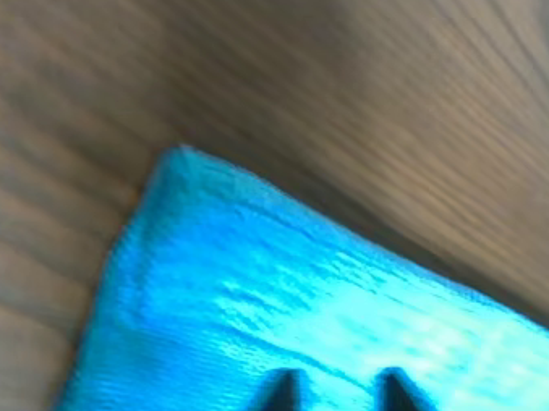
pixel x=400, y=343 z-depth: 21.9 cm
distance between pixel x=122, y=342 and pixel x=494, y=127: 20.1 cm
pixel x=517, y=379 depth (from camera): 25.3 cm
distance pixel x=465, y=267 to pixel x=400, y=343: 6.2 cm
